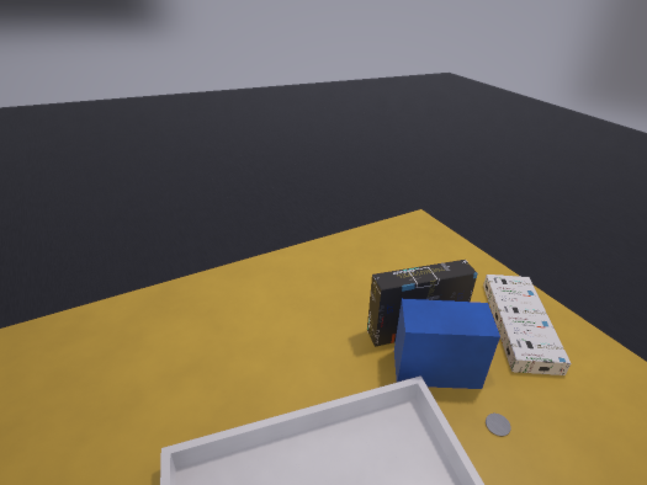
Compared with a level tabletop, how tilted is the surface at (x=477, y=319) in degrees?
0

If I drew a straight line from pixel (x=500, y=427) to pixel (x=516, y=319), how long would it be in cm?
13.7

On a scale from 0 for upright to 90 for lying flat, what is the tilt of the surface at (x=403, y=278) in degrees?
89

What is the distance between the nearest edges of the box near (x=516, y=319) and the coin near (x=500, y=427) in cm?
5.9

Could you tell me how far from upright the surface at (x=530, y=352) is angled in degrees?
90

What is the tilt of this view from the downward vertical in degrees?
57

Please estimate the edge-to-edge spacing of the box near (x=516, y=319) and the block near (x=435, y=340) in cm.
3.7

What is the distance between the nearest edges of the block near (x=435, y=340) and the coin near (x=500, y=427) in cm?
2.9

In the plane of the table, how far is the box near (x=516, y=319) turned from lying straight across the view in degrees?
84

